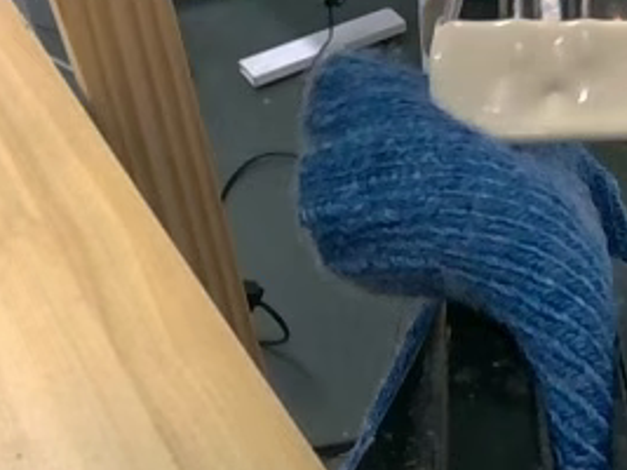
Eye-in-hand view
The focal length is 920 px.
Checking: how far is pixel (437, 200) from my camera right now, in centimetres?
7.5
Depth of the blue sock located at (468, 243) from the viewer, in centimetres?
7.3
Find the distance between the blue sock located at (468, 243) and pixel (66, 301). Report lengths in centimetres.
28.3
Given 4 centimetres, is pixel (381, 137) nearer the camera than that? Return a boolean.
false
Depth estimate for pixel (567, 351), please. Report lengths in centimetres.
6.9
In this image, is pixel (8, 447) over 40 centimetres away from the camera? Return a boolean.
false
